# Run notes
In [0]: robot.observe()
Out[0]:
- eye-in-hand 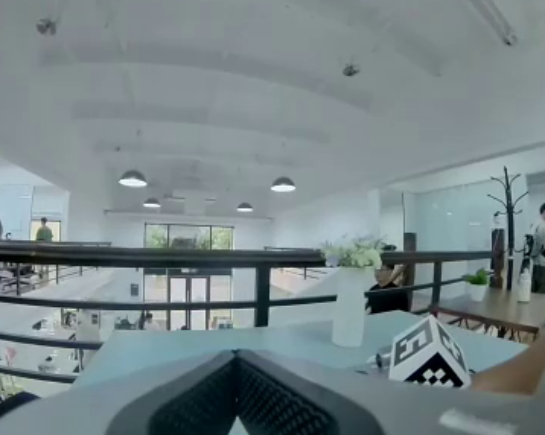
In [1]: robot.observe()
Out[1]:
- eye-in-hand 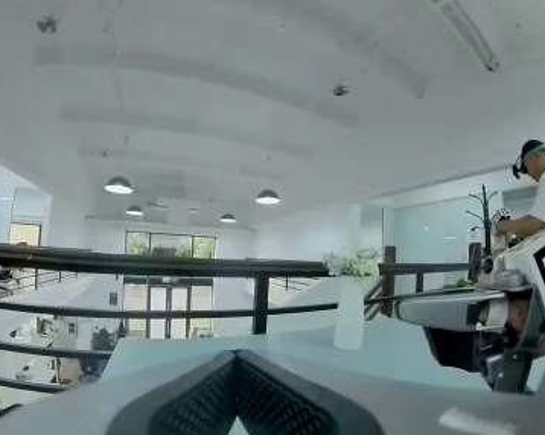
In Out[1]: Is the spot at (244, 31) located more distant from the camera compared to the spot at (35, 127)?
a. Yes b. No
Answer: b
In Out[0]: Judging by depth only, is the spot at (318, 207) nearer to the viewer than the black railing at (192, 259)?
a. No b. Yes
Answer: a
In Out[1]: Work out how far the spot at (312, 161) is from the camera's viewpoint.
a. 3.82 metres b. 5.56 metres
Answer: b
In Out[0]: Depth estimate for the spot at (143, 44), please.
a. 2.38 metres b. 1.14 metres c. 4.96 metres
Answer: a
